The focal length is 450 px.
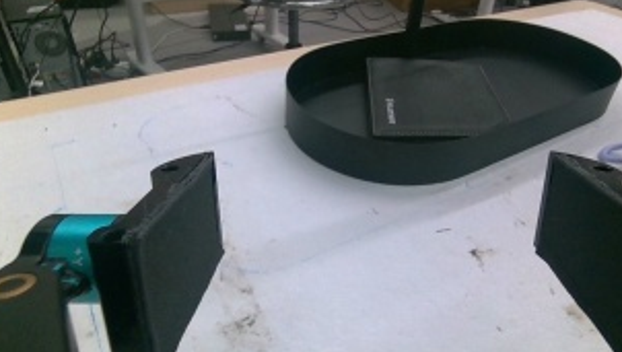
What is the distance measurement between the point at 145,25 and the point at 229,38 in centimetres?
51.5

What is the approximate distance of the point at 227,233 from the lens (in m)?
0.235

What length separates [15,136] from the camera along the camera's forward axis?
301 mm

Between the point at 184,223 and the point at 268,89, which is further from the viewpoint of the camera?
the point at 268,89

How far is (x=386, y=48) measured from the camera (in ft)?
1.250

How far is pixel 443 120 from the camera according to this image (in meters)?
0.305

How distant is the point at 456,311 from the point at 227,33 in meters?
2.121

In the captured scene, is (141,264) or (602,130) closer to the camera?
(141,264)

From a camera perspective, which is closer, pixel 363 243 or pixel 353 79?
pixel 363 243

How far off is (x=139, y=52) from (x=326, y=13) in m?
1.144

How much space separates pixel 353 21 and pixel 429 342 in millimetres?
2399

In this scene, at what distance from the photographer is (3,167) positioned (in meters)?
0.274

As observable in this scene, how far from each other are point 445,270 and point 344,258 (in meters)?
0.050

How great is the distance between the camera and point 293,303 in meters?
0.201

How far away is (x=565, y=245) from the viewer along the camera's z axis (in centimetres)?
9.2

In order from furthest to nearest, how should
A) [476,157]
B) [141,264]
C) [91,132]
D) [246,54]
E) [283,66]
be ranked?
1. [246,54]
2. [283,66]
3. [91,132]
4. [476,157]
5. [141,264]

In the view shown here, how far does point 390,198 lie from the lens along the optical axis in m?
0.260

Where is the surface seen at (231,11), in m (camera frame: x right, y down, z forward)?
(-0.394, -0.827, 2.269)

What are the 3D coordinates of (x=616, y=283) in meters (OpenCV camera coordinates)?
(0.054, 0.019, 0.076)

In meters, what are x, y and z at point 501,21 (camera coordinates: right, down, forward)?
(0.187, -0.151, 0.425)

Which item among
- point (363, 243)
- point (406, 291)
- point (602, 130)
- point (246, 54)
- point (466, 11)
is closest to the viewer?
point (406, 291)

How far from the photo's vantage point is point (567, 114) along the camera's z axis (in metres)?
0.305

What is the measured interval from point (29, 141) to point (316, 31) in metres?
2.069
